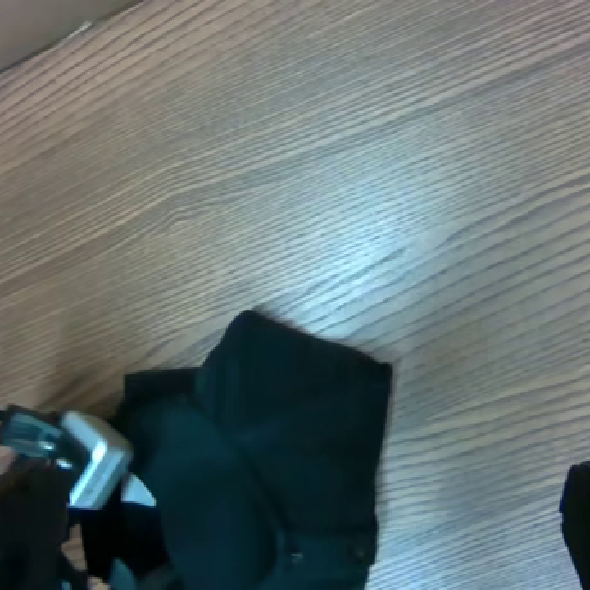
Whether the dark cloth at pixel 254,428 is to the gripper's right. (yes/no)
No.
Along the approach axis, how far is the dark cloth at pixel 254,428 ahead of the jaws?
8.1 in.
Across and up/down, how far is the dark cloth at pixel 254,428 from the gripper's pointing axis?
1.5 in to the left, then 6.0 in down.
